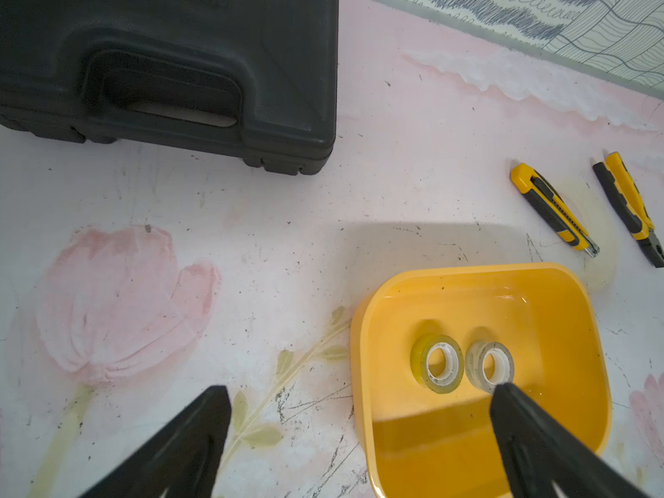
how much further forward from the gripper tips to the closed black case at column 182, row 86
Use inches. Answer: Approximately 6.8 in.
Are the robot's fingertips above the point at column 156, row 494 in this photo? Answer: Yes.
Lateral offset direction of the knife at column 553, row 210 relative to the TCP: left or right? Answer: Right.
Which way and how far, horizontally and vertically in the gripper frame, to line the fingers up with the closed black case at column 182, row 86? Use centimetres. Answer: 13.3 cm left, 9.2 cm up.
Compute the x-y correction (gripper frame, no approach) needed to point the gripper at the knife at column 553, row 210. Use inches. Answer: 9.5 in right, 1.4 in down.
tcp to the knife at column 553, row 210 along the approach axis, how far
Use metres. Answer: Approximately 0.266 m.
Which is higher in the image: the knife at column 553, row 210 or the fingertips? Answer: The knife at column 553, row 210.
